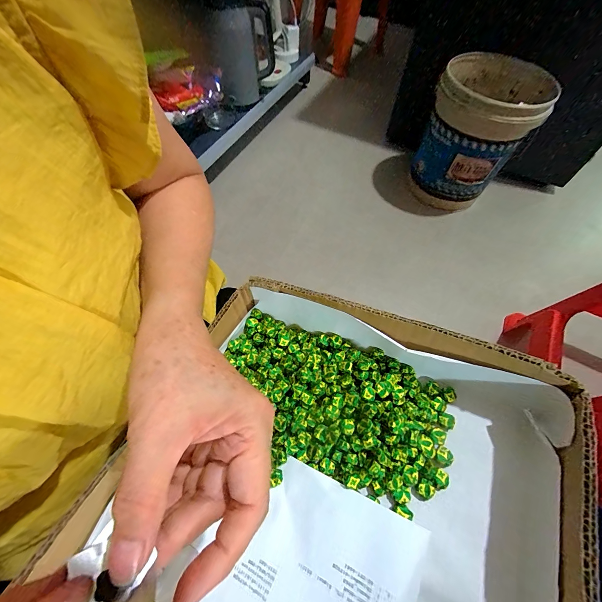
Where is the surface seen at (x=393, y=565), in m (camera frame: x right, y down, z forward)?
(0.060, 0.172, 0.187)

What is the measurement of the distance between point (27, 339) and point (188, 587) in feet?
0.413

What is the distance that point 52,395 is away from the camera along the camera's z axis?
14.3 centimetres

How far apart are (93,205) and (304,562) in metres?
0.261

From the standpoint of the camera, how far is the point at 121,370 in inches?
7.17

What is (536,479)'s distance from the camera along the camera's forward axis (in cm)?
23.8

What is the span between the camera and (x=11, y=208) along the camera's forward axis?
0.119m

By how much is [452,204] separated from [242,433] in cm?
96.6

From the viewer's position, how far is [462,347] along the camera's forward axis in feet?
0.725

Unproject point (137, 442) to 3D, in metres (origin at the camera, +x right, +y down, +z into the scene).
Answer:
(-0.072, 0.062, 0.126)

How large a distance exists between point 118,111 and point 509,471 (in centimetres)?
38.6

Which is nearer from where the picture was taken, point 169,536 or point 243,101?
point 169,536

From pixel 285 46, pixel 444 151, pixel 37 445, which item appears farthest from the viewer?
pixel 285 46

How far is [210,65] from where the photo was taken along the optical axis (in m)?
0.806

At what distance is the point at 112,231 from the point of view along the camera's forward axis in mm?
166

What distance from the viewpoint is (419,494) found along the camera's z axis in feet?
0.687

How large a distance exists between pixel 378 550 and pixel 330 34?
6.777 feet

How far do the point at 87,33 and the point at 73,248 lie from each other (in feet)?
0.308

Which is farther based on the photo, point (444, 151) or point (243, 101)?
point (243, 101)

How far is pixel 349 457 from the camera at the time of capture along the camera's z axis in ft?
0.730

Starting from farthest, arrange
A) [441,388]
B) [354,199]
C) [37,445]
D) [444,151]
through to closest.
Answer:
[354,199], [444,151], [441,388], [37,445]

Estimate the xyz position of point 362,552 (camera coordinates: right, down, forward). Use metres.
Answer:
(0.042, 0.170, 0.194)

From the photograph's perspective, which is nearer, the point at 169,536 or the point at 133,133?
the point at 169,536
